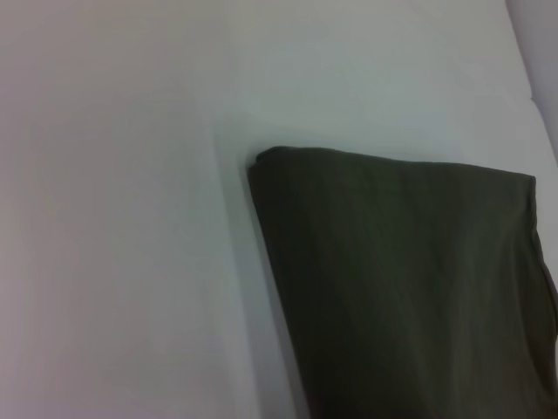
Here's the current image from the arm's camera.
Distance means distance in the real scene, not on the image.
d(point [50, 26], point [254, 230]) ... 4.2 in.
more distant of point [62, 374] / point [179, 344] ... Point [179, 344].
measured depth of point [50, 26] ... 7.0 in.
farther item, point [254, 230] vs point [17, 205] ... Point [254, 230].
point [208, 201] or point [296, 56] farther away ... Point [296, 56].
